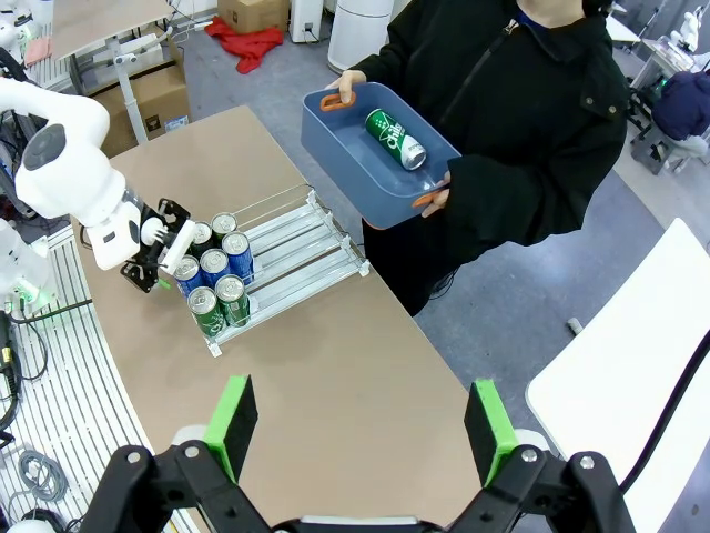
A curtain drawn across the picture starting from the right side would cover which first, the blue can seen at [235, 243] or the green aluminium drink can seen at [403, 147]? the green aluminium drink can
Which direction, right or left, would the green aluminium drink can seen at [403, 147] need to go to end up on the other side of the blue can seen at [235, 243] as seen by the camera? left
